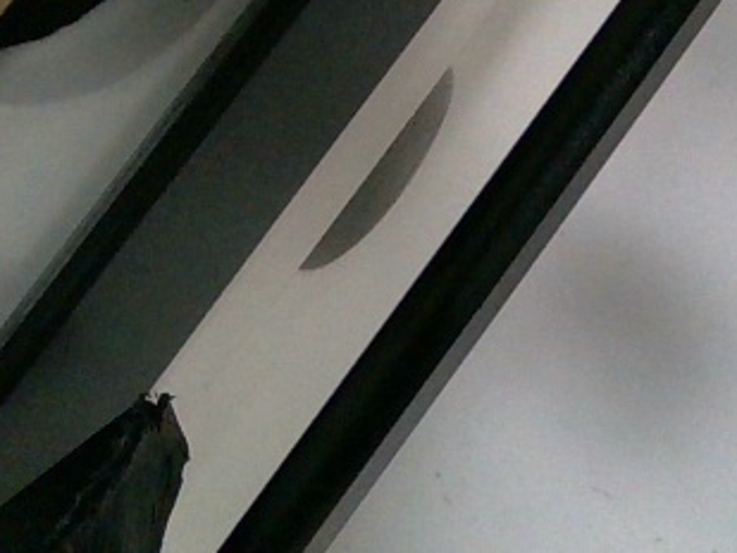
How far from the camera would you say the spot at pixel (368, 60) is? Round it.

0.11 metres

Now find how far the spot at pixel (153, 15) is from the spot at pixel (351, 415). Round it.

0.04 metres

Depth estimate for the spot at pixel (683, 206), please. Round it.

0.25 metres

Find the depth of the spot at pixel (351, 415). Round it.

0.09 metres

